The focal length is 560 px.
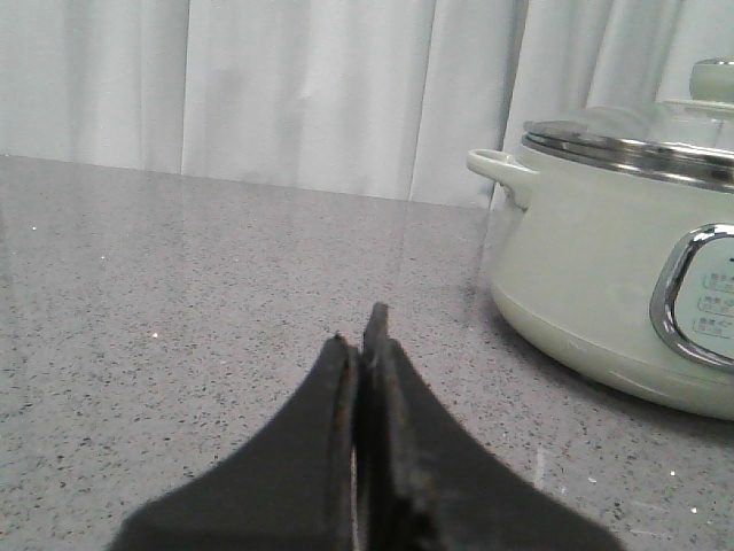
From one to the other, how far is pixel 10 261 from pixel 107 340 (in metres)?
0.164

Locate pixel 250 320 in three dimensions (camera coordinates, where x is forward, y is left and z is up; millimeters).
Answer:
(378, 79, -47)

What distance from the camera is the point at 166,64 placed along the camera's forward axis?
73.0 centimetres

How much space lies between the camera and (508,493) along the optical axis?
0.213 feet

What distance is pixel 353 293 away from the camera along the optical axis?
0.443m

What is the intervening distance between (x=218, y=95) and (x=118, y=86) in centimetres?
12.9

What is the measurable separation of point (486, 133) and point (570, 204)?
1.529 feet

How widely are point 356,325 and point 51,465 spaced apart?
0.659 ft

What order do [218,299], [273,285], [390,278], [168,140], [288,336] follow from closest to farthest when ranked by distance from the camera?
[288,336] < [218,299] < [273,285] < [390,278] < [168,140]

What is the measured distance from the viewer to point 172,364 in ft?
1.038

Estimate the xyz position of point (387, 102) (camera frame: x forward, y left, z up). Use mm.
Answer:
(754, -25, 197)

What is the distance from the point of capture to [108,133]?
76.7 centimetres

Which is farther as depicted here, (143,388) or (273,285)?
(273,285)

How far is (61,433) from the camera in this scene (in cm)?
25.3

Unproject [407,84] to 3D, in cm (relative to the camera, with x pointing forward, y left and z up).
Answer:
(74.3, -5.2, 21.8)

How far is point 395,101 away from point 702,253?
534 mm

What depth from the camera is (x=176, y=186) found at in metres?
0.723

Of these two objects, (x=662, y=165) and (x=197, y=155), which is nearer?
(x=662, y=165)

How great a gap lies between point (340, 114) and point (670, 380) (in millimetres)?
564

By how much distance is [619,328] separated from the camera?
1.001 feet

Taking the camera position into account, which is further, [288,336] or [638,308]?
[288,336]

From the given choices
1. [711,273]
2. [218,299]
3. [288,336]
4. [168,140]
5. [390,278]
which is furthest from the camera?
[168,140]

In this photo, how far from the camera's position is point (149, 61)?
729 millimetres
